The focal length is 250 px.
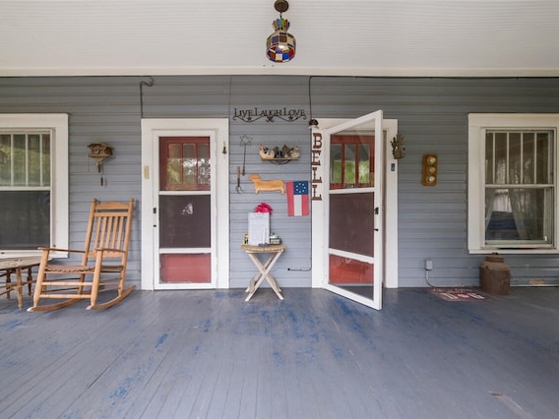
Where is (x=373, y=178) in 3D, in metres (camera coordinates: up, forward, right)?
(0.35, 2.90, 1.06)

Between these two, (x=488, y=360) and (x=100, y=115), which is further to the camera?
(x=100, y=115)

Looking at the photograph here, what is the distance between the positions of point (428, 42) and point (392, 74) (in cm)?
55

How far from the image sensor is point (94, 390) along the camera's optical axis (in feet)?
4.84

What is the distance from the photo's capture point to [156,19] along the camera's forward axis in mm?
2424

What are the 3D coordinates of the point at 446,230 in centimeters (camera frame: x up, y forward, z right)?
(-28, 342, 220)

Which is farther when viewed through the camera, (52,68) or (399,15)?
(52,68)

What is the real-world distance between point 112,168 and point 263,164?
1.94 meters

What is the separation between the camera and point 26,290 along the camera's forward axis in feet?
9.85

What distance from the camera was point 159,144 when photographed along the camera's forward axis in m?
3.23

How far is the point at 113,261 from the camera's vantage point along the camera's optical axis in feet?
10.5

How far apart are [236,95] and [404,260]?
121 inches

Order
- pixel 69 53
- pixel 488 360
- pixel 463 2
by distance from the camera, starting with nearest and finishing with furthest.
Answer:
pixel 488 360, pixel 463 2, pixel 69 53

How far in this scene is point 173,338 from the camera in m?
2.06

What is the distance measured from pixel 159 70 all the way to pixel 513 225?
201 inches

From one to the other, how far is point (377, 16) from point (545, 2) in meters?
1.44

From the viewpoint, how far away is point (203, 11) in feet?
7.71

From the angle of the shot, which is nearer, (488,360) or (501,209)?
(488,360)

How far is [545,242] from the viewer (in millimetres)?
3509

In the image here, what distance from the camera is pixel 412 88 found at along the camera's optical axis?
3.38 metres

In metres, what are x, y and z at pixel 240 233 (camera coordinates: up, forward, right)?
(-0.31, 3.26, -0.51)

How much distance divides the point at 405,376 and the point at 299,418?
0.79 meters

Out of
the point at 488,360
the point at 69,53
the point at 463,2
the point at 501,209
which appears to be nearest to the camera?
the point at 488,360
